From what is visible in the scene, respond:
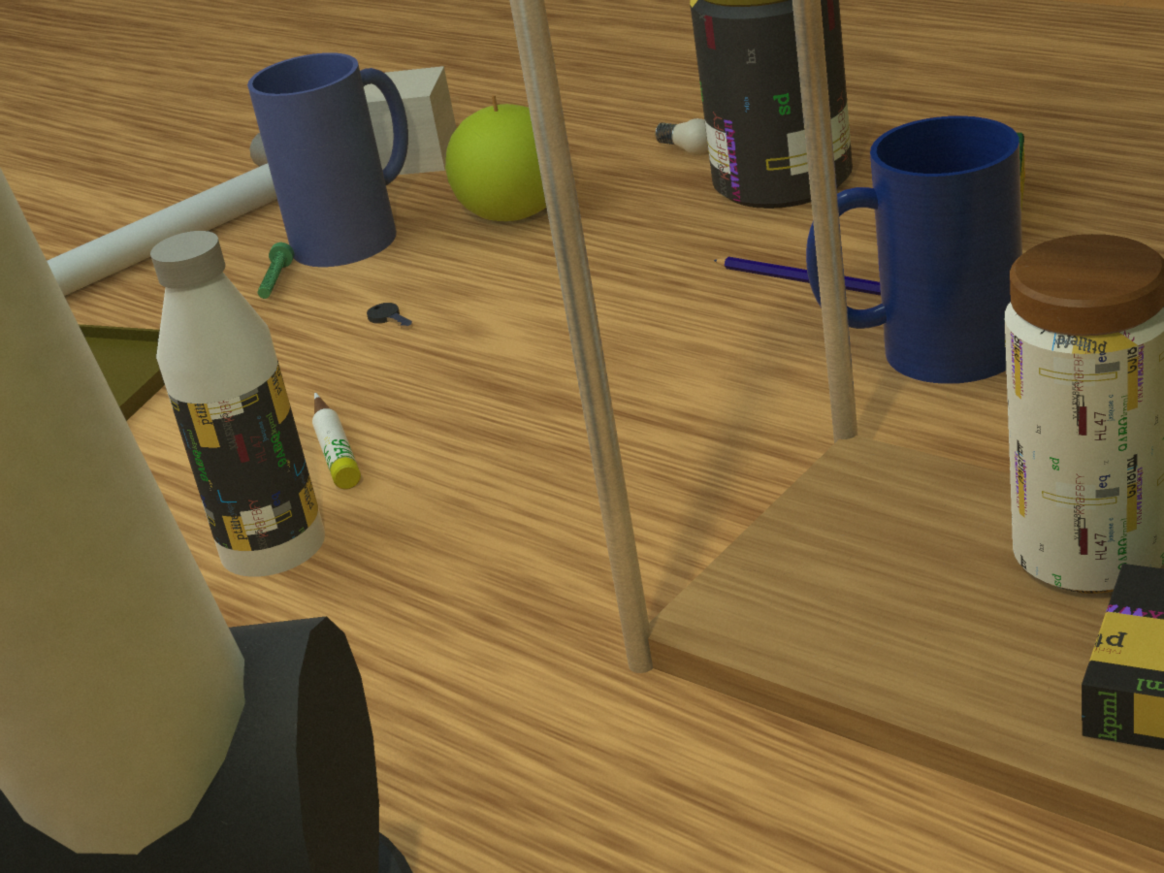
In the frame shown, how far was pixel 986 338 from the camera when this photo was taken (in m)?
0.897

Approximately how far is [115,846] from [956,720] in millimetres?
314

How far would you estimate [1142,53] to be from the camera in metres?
1.230

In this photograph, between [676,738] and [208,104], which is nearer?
[676,738]

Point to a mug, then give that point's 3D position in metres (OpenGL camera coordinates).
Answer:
(329, 155), at (-0.153, 0.170, -1.101)

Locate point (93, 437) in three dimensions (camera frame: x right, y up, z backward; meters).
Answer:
(-0.120, 0.000, -0.446)

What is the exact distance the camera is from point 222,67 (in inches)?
59.11

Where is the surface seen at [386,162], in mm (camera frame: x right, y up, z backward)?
(-134, 188, -1245)

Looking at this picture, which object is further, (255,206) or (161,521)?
(255,206)

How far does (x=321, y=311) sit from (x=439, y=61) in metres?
0.412

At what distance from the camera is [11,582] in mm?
442

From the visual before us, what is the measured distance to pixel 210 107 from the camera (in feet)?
4.670

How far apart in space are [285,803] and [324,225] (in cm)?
64.7

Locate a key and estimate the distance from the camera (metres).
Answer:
[388,315], 1.061 metres

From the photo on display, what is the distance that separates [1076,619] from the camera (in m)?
0.717

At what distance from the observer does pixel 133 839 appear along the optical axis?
0.525 m

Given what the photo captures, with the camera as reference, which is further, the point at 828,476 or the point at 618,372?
the point at 618,372

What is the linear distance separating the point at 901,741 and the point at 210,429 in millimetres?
337

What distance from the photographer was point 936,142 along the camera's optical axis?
0.913 metres
